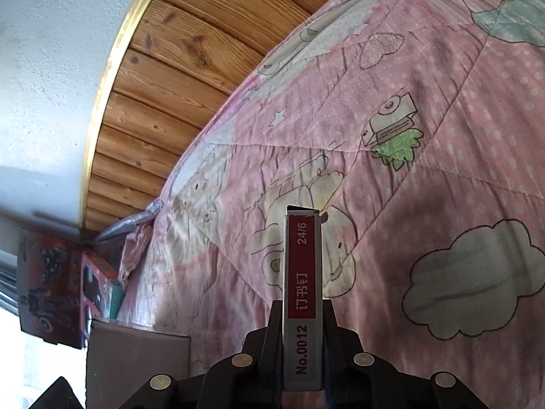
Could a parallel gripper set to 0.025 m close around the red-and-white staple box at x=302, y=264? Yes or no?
yes
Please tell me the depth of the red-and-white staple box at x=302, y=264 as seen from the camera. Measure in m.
0.102 m
